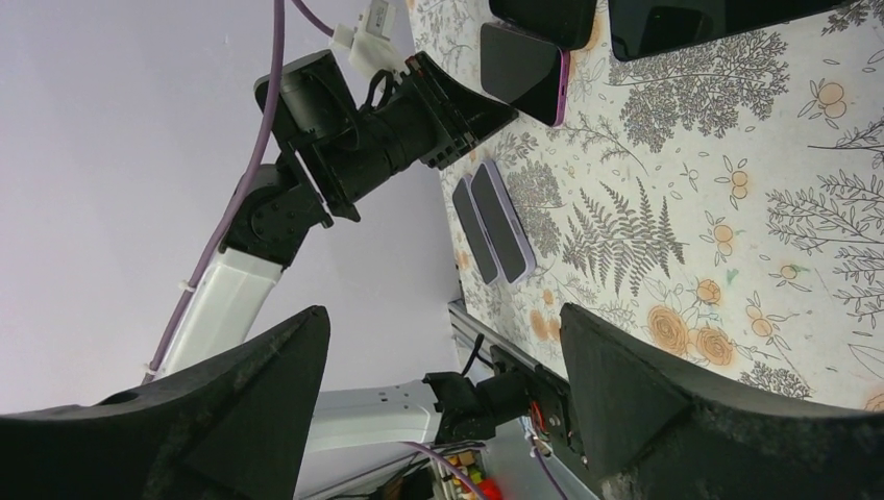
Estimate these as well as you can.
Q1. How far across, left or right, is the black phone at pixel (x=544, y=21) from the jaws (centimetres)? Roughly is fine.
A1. right: 8

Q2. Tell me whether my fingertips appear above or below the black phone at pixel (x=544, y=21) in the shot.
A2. below

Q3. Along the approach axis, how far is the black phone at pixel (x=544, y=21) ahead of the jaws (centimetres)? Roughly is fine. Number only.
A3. 32

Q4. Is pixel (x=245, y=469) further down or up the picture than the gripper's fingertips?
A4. down

